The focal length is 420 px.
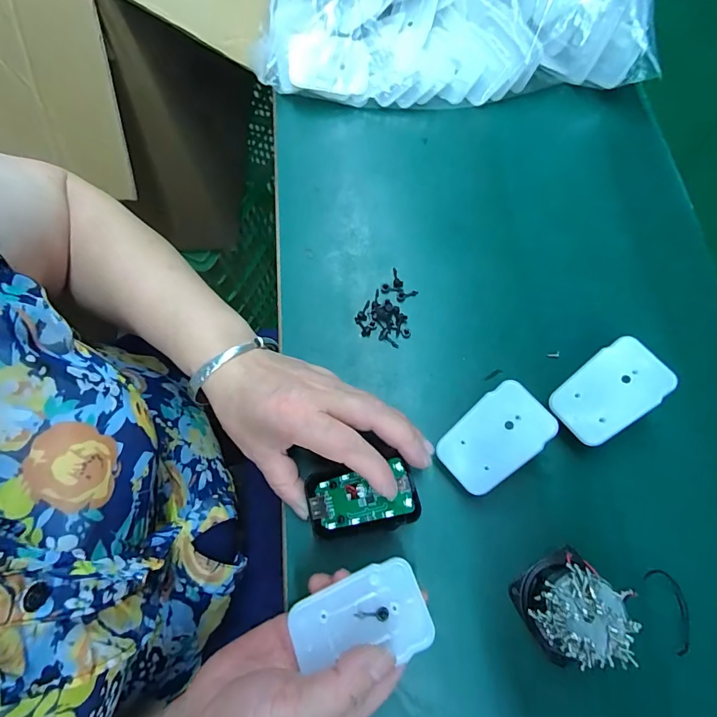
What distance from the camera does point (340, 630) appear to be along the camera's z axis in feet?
0.706

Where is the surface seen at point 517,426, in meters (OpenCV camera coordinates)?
(0.100, 0.043, 0.261)

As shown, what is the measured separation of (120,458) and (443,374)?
0.705 ft

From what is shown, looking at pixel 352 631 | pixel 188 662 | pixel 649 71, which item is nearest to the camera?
pixel 352 631

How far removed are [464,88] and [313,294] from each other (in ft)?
0.812

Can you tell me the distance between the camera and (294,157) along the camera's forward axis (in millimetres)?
376

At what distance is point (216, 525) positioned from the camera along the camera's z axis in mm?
310

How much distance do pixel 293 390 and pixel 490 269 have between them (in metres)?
0.199

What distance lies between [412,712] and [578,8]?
523 millimetres

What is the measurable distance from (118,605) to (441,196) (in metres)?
0.365

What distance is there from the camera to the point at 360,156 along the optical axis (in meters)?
0.382

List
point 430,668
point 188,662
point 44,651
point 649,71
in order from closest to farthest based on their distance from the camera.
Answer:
point 44,651
point 430,668
point 188,662
point 649,71

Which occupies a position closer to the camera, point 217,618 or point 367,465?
point 367,465

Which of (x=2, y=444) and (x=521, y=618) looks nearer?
(x=2, y=444)

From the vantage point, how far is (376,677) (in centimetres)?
19.7

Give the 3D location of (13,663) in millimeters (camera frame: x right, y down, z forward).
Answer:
(-137, 121, 165)

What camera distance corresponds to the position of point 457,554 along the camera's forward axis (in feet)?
0.895

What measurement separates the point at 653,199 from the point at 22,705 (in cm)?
50.6

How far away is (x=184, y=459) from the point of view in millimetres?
311

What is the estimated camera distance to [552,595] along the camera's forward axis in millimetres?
234

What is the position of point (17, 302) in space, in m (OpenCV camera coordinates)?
(-0.162, -0.026, 0.198)

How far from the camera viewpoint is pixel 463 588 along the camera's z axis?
0.268 m

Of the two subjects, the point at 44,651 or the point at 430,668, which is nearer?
the point at 44,651
